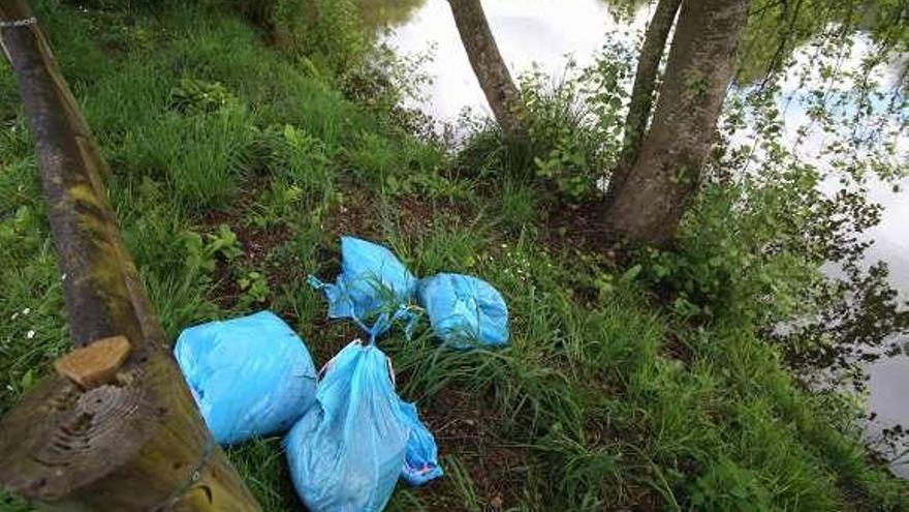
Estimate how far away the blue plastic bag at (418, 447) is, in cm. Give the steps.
Edges: (413, 403), (417, 485)
Physical span ≈ 24.7 cm
Span in the image = √((417 - 413)² + (485 - 403)²) = 82 px
Focal length ≈ 660 px
Distance from the camera = focal length × physical span / span in the image = 660 × 24.7 / 82 = 198.8 cm
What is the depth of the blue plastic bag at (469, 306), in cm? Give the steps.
Edges: (421, 305), (507, 306)
Physical span ≈ 31.9 cm
Span in the image = √((507 - 421)² + (306 - 305)²) = 86 px
Distance from the camera = focal length × physical span / span in the image = 660 × 31.9 / 86 = 244.8 cm
